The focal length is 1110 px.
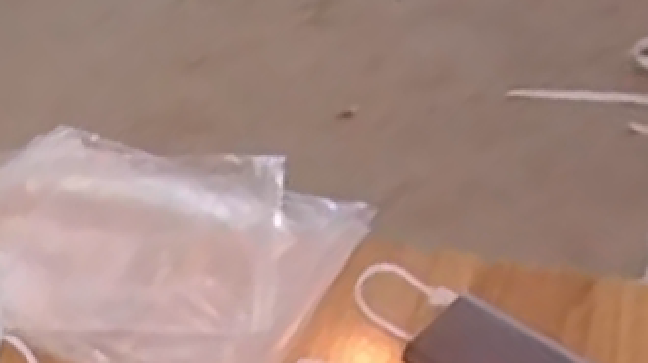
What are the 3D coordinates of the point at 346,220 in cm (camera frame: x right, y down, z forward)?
(1.7, 2.9, 81.9)

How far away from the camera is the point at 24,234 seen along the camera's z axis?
80.6 centimetres

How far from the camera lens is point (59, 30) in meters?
2.156

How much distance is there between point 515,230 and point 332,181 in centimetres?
27.9

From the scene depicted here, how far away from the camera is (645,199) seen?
1.595 m

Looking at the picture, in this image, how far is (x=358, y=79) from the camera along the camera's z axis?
1773 mm

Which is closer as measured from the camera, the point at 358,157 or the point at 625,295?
the point at 625,295

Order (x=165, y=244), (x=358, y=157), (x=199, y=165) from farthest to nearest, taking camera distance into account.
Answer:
(x=358, y=157)
(x=199, y=165)
(x=165, y=244)

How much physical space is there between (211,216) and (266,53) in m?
0.916

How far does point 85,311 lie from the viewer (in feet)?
2.467

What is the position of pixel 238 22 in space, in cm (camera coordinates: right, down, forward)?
(-13.3, -24.7, 171.7)

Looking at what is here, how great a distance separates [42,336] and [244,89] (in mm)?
996

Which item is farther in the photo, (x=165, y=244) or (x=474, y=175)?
(x=474, y=175)

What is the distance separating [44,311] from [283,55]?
3.380 ft

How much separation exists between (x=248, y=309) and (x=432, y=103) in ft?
3.512

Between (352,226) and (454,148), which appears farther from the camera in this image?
(454,148)

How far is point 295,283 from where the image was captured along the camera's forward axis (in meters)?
0.771

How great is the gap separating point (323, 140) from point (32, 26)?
0.775 meters

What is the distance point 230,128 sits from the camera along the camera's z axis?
168.0cm

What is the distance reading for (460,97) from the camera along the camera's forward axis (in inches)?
70.56

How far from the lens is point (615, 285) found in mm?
749

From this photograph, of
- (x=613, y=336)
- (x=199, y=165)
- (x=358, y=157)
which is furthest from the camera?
(x=358, y=157)

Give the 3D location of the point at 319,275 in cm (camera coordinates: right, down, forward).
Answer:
(-0.3, 6.6, 78.3)
